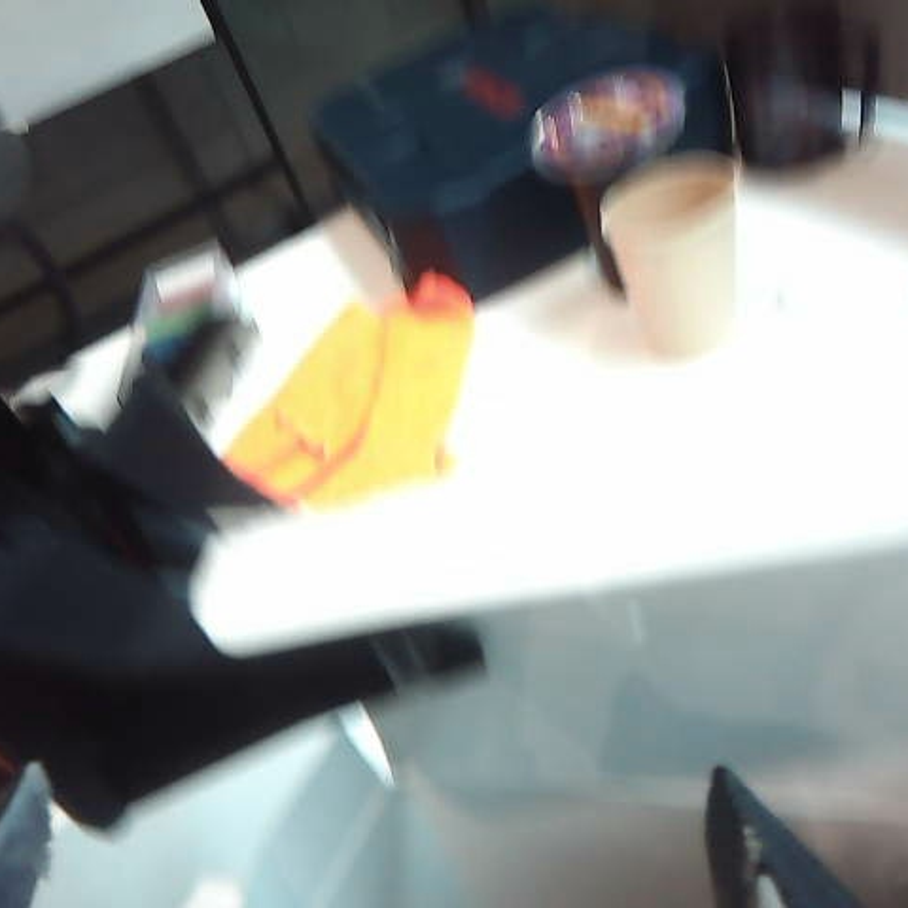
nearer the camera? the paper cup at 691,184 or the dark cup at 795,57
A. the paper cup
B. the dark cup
A.

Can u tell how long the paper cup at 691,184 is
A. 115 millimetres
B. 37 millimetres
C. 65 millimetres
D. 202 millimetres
A.

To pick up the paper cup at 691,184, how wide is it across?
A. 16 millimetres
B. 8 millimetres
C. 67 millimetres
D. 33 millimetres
C.

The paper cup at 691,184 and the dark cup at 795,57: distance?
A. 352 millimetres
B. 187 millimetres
B.

